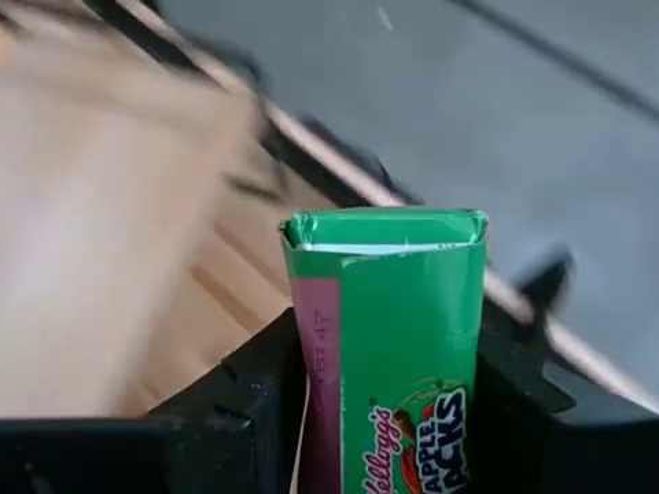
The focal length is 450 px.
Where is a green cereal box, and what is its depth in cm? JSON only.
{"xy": [386, 265], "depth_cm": 6.9}
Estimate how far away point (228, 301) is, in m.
0.401
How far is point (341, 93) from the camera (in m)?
1.542
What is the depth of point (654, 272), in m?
1.279
